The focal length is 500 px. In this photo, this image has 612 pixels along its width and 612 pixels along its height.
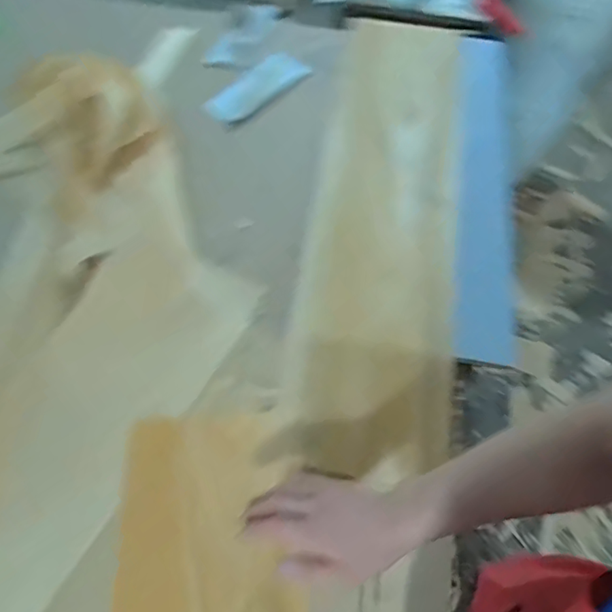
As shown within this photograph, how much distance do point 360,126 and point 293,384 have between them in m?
0.487

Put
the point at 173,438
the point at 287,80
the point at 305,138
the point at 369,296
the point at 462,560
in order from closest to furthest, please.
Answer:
the point at 462,560 → the point at 173,438 → the point at 369,296 → the point at 305,138 → the point at 287,80

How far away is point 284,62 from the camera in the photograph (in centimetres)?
105.1

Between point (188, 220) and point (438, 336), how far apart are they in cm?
43.6

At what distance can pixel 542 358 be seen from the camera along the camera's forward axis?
1.586 meters

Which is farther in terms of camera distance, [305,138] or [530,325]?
[530,325]

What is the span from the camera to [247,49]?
1.122 m

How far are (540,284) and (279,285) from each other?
3.896 ft

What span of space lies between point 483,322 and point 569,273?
41.5 cm

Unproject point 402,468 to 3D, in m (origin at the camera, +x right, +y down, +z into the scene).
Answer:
(0.132, 0.223, 0.688)

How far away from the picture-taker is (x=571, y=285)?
170.1cm

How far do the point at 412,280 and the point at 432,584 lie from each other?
40.7 cm

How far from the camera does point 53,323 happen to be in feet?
2.475

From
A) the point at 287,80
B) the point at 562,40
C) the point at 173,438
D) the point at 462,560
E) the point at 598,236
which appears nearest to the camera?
the point at 462,560

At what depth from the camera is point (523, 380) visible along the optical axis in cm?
156.8

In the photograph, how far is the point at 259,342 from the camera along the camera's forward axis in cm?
76.5

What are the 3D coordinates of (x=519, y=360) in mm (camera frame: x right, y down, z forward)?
(674, 173, 1585)

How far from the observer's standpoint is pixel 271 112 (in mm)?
1017

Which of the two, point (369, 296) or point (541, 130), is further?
point (541, 130)

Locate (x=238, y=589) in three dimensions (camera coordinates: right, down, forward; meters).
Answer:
(-0.082, 0.346, 0.612)

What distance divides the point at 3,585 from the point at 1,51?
4.589 feet

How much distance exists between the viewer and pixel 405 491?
499mm

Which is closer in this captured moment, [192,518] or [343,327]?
[192,518]
